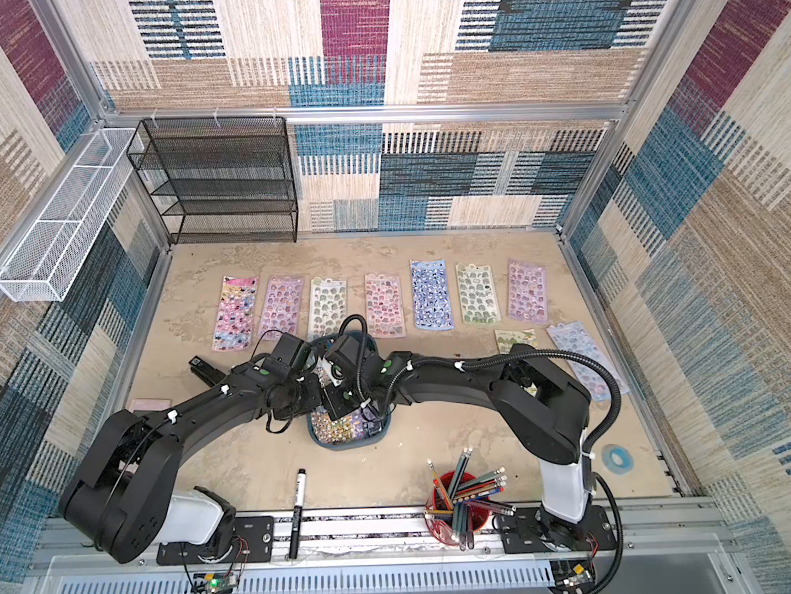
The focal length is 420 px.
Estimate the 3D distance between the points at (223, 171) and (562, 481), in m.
0.99
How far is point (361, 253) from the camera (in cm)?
119.0
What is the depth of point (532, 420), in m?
0.49
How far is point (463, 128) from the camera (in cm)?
101.7
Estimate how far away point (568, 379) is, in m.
0.53
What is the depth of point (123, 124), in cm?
94.2
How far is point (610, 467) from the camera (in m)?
0.82
